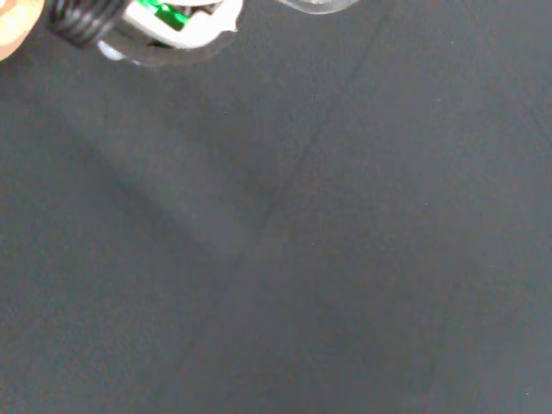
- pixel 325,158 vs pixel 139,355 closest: Pixel 139,355
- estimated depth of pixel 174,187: 32.7 centimetres
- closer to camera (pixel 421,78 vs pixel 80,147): Pixel 80,147
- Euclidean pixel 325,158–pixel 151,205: 15.4 centimetres
